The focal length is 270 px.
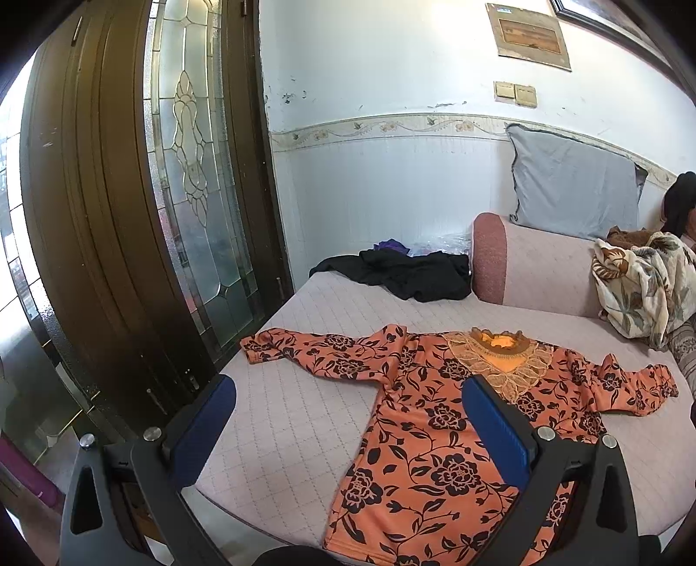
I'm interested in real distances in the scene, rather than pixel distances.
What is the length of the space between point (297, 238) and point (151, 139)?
2.728 feet

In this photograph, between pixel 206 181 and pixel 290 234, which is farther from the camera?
pixel 290 234

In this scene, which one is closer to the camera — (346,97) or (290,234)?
(346,97)

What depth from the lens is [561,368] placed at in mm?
439

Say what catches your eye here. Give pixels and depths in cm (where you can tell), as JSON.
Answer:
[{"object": "pale quilted sofa seat", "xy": [301, 406], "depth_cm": 45.3}, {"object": "glass-panelled door", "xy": [195, 174]}]

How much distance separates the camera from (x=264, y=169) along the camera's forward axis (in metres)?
1.018

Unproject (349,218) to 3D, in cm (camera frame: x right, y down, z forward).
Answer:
(2.0, -34.7, 112.8)

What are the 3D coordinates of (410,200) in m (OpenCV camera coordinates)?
(0.257, -0.386, 0.985)

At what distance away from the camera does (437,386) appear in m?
0.456

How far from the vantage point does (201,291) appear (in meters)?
0.866

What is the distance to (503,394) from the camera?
412mm

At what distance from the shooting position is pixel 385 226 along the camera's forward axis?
3.563 ft

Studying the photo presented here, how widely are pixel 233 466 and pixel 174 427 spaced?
378 millimetres

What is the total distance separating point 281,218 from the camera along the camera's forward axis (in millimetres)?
1159

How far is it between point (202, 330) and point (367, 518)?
839 millimetres

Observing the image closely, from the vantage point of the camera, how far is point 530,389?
0.409 meters

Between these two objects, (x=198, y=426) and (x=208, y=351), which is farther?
(x=208, y=351)

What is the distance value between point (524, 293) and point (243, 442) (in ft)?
2.668
